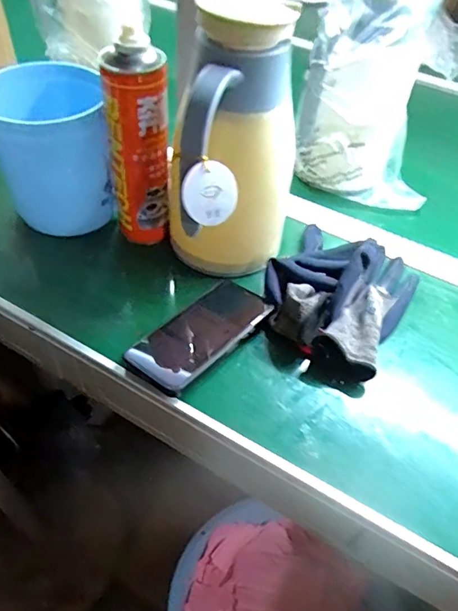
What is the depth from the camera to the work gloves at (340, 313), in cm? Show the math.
Opposite edges: (267, 263), (396, 327)
True size across the view ~ 15.8 cm
Size in the image = sqrt((396 - 267)**2 + (327 - 263)**2) = 144 px
Focal length ~ 470 px
Depth = focal length * true size / size in the image = 470 * 15.8 / 144 = 51.6 cm
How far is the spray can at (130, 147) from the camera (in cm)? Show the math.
Opposite edges: (131, 26), (134, 243)
True size across the view ~ 23.3 cm
Size in the image = sqrt((134 - 131)**2 + (243 - 26)**2) = 217 px
Depth = focal length * true size / size in the image = 470 * 23.3 / 217 = 50.5 cm
